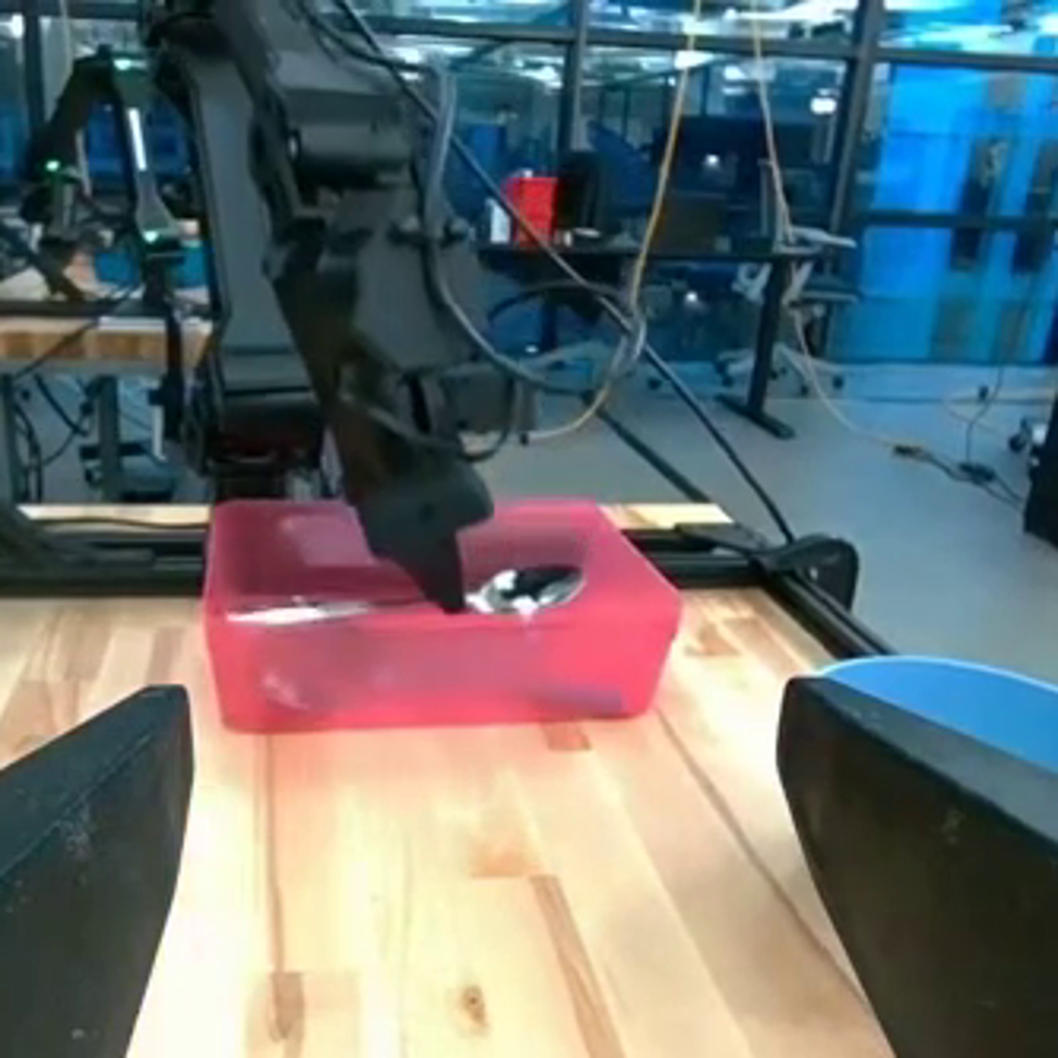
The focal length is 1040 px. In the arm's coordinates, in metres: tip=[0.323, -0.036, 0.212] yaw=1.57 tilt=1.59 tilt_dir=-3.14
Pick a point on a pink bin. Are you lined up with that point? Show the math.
Pink bin: pixel (407, 666)
Going straight down, the gripper lands: below the picture
Error right in the picture: about -0.014 m
Error up in the picture: about 0.385 m
Picture right, in the arm's axes = (cos(yaw), sin(yaw)) = (cos(1.57), sin(1.57)) = (0.001, 1.000)
Picture up, in the arm's axes = (-sin(yaw), cos(yaw)) = (-1.000, 0.001)
Move = error right * picture right + error up * picture up = -0.014 * (0.001, 1.000) + 0.385 * (-1.000, 0.001) = (-0.385, -0.014) m
Goal = tip + move = (0.323, -0.036) + (-0.385, -0.014) = (-0.062, -0.050) m
Distance to move = sqrt((-0.385)^2 + (-0.014)^2) = 0.385 m
Lined up (within 0.02 m)? 0.385 >= 0.02, so no
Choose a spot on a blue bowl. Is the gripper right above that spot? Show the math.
Blue bowl: pixel (1021, 714)
Going straight down, the gripper lands: below the picture
Error right in the picture: about 0.264 m
Error up in the picture: about 0.317 m
Picture right, in the arm's axes = (cos(yaw), sin(yaw)) = (cos(1.57), sin(1.57)) = (0.001, 1.000)
Picture up, in the arm's axes = (-sin(yaw), cos(yaw)) = (-1.000, 0.001)
Move = error right * picture right + error up * picture up = 0.264 * (0.001, 1.000) + 0.317 * (-1.000, 0.001) = (-0.317, 0.264) m
Goal = tip + move = (0.323, -0.036) + (-0.317, 0.264) = (0.006, 0.228) m
Distance to move = sqrt((-0.317)^2 + 0.264^2) = 0.413 m
Lined up (within 0.02 m)? 0.413 >= 0.02, so no
